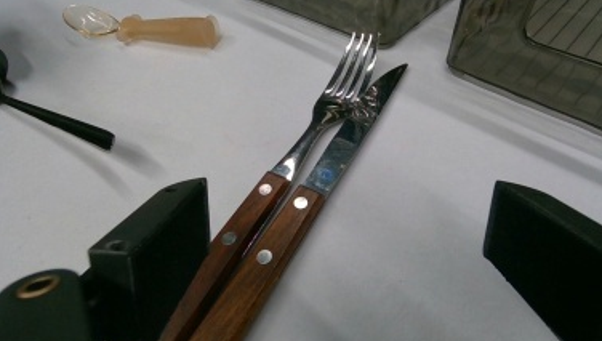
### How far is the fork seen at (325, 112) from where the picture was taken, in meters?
Approx. 0.188 m.

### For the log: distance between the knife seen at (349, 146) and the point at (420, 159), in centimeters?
Approx. 3.4 cm.

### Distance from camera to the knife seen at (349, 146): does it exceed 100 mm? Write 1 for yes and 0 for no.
1

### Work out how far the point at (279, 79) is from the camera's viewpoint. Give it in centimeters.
Approx. 21.6 cm.

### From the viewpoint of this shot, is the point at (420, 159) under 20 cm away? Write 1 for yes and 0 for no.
1

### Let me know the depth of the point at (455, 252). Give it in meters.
Approx. 0.134 m.

